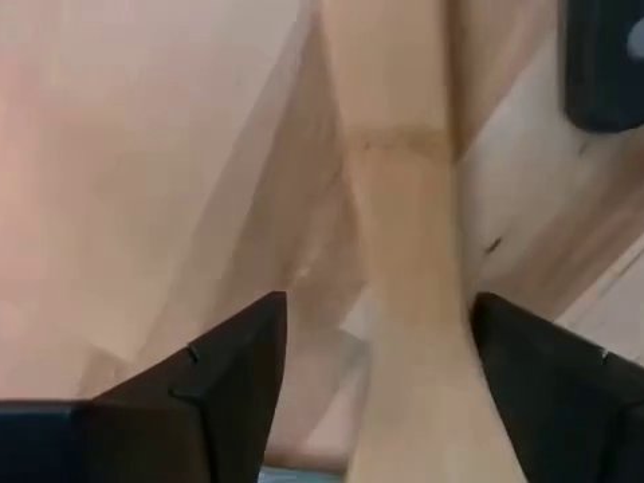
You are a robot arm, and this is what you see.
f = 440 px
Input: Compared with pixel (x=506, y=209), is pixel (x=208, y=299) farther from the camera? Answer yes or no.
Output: yes
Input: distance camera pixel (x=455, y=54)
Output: 8.4 centimeters
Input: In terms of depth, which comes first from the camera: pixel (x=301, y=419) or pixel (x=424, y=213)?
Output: pixel (x=424, y=213)
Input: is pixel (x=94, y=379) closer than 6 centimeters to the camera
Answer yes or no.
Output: no
